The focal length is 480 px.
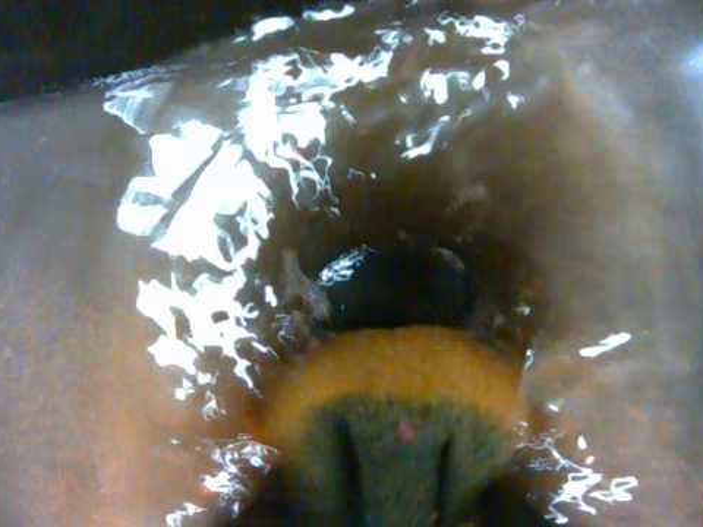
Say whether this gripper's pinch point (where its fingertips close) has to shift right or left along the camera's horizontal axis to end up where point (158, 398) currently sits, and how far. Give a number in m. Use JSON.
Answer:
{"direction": "left", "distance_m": 0.044}

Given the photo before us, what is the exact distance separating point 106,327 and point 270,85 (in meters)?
0.054

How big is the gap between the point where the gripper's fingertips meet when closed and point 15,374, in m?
0.073

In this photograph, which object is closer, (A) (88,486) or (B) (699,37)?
(B) (699,37)

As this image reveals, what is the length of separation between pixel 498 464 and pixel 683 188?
2.34 inches

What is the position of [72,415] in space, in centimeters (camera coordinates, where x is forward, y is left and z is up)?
(9.6, 5.4, -2.9)

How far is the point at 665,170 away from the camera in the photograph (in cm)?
8.1

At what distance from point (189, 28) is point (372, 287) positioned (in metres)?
0.054

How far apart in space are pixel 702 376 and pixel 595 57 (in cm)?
6.4

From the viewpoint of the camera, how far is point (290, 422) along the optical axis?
0.077 metres

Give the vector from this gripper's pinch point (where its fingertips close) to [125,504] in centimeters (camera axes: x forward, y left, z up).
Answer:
(0.4, 5.3, -1.4)

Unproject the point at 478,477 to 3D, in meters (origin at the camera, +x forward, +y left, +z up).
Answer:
(0.072, -0.020, -0.033)

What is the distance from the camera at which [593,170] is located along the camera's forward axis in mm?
81

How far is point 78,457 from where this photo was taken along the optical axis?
3.82 inches

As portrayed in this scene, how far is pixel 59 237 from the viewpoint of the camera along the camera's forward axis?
0.297 ft

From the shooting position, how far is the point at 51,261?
9.1 centimetres

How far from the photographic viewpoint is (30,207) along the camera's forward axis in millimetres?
90

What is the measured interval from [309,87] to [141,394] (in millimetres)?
65

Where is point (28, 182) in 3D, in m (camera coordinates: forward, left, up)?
(0.089, 0.058, 0.015)

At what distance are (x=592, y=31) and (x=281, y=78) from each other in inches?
2.13

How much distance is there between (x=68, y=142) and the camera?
8.8cm

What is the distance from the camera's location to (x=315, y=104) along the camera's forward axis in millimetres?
82
